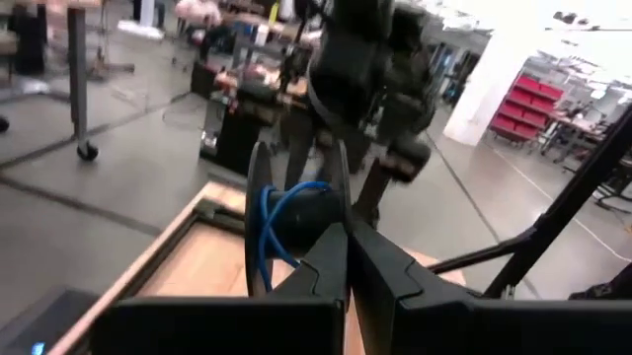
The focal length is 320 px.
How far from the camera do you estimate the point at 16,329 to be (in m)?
0.670

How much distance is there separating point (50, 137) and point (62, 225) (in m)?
0.899

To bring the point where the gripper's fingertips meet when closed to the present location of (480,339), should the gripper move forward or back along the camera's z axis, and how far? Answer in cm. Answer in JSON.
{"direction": "back", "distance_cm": 7.3}

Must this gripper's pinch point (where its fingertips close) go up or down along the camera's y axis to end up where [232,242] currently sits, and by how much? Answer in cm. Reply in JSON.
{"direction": "down", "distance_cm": 12.0}

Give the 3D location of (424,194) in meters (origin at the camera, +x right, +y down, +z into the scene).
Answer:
(1.094, 0.151, 3.294)

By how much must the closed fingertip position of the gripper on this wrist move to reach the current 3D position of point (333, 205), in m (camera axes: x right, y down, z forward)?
(-0.004, -0.009, 0.012)

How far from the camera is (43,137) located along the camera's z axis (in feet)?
6.700

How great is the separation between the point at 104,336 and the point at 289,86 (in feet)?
7.291

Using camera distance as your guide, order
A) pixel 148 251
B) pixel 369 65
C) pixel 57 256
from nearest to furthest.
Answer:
pixel 369 65
pixel 148 251
pixel 57 256

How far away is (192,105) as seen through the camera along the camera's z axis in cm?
327.6

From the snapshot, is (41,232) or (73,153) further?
(73,153)

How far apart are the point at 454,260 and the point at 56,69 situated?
358.5 cm

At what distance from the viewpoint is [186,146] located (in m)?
2.536

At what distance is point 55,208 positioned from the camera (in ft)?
5.216

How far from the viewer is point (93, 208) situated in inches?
65.62

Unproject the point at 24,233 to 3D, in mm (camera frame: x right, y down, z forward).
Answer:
(-1318, 239, 1420)

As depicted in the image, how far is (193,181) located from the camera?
216.4cm

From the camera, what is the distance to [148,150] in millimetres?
2321

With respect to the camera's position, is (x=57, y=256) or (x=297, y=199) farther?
(x=57, y=256)

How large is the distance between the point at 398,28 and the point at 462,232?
2.866m

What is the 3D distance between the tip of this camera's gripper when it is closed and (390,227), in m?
2.499

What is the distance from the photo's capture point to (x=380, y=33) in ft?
0.898

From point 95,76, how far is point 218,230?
3.283 metres

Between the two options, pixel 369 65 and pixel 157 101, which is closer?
pixel 369 65

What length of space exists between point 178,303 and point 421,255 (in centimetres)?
95.5

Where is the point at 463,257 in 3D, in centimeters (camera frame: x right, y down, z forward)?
(32.7, 17.5, 71.6)

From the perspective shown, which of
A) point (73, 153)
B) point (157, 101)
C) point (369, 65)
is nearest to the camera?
point (369, 65)
